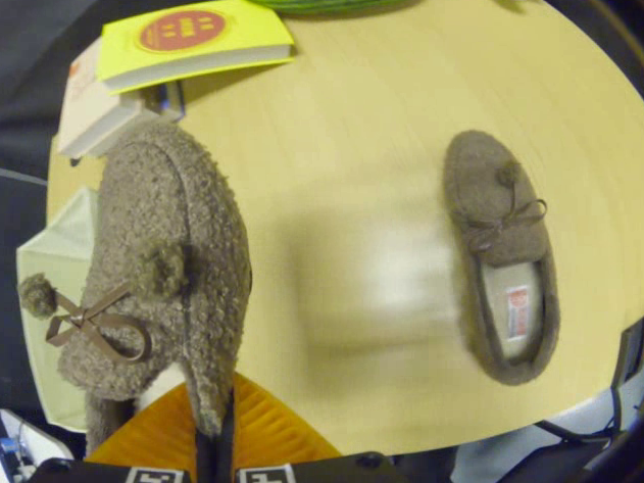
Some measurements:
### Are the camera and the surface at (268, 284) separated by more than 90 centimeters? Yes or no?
No

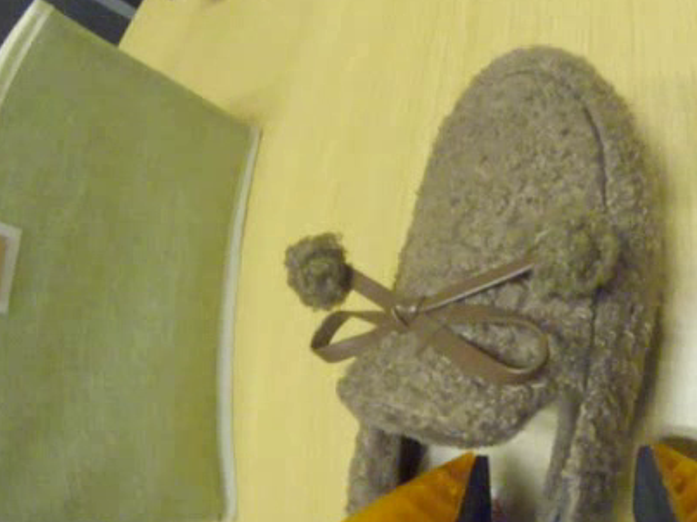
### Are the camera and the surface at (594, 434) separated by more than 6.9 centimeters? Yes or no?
Yes

